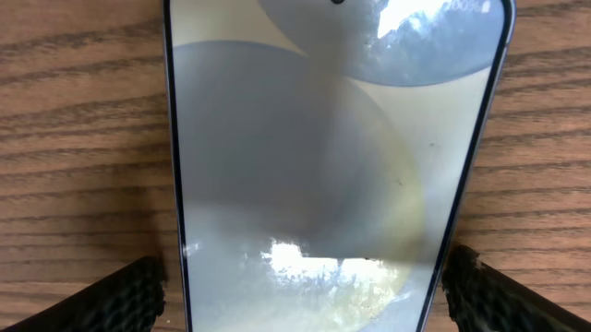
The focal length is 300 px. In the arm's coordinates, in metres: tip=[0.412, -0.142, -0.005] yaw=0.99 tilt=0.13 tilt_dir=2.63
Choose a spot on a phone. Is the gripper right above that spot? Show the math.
Phone: pixel (331, 91)
Going straight down, the gripper lands at: (293, 272)
Gap right in the picture ≈ 0.009 m
Gap up in the picture ≈ 0.056 m
Picture right, in the arm's axes = (cos(yaw), sin(yaw)) = (cos(0.99), sin(0.99)) = (0.549, 0.836)
Picture up, in the arm's axes = (-sin(yaw), cos(yaw)) = (-0.836, 0.549)
Move = gap right × picture right + gap up × picture up = 0.009 × (0.549, 0.836) + 0.056 × (-0.836, 0.549) = (-0.042, 0.038) m
New position = tip + move = (0.412, -0.142) + (-0.042, 0.038) = (0.370, -0.104) m
Distance to move = √((-0.042)² + 0.038²) = 0.057 m
Lined up (within 0.02 m)? 0.057 ≥ 0.02, so no
